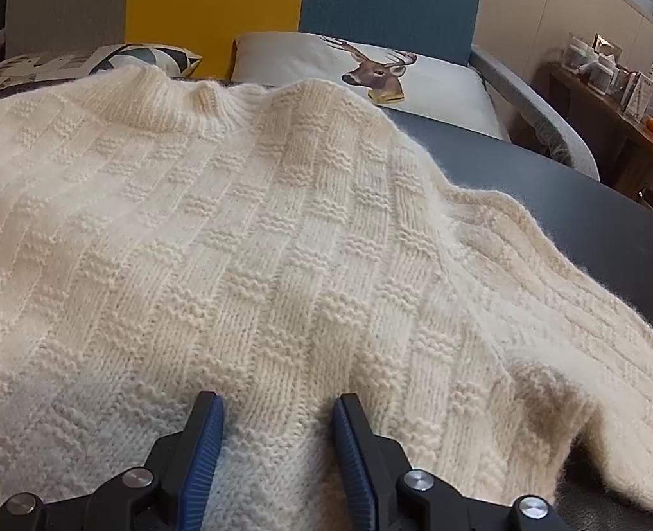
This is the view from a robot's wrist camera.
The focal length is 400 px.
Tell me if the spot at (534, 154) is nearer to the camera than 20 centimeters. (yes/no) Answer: no
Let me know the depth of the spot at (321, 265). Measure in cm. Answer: Roughly 15.7 centimeters from the viewpoint.
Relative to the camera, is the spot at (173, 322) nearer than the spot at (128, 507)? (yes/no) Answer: no
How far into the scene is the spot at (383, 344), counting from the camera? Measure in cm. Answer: That's 13.6 centimeters.
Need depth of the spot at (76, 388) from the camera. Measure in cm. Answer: Roughly 10.5 centimeters.
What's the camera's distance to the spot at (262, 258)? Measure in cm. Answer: About 15.5 centimeters from the camera.
